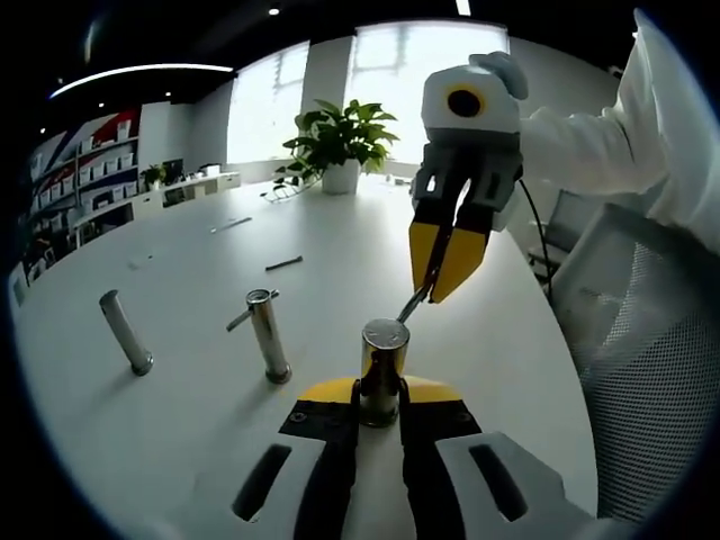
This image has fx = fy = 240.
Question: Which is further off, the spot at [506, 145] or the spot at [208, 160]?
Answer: The farther one is the spot at [208, 160].

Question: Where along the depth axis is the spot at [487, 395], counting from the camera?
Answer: Close to 0.134 meters.

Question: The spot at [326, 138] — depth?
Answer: 0.692 meters from the camera.

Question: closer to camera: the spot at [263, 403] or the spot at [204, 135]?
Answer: The spot at [263, 403], it seems.

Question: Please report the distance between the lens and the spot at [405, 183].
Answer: About 1.290 meters from the camera.

